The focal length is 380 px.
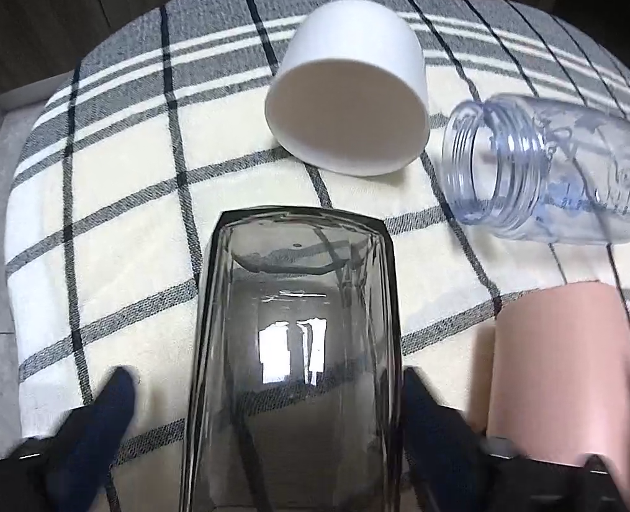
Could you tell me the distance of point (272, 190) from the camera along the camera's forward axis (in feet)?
0.57

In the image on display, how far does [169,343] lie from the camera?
143 mm

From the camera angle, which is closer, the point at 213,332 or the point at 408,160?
the point at 213,332

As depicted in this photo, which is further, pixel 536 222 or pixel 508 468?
pixel 536 222

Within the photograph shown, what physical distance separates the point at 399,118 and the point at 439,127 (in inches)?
2.85

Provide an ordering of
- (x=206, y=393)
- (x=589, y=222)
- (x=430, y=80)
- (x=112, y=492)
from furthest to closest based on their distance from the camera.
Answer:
(x=430, y=80) > (x=589, y=222) > (x=112, y=492) > (x=206, y=393)

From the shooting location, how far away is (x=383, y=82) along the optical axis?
0.13m

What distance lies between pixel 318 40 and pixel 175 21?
0.515 ft

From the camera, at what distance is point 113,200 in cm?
16.4

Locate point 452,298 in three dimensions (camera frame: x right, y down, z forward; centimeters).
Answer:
(6.3, 1.9, 16.4)

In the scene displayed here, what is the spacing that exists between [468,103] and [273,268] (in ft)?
0.38

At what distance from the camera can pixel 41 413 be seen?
12.4 centimetres

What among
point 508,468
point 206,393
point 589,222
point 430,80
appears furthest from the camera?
point 430,80

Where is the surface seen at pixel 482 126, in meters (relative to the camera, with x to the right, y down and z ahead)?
(0.068, -0.051, 0.137)

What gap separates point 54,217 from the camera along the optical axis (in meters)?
0.16

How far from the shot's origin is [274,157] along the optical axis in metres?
0.18

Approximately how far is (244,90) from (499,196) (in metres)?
0.14

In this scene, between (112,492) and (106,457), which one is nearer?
(106,457)

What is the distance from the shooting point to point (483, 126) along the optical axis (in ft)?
0.45

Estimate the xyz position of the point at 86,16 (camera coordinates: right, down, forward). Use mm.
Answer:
(-457, -518, 578)

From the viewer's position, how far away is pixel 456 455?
0.245 feet

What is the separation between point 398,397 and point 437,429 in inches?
0.59

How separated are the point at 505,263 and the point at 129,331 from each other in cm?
17.8
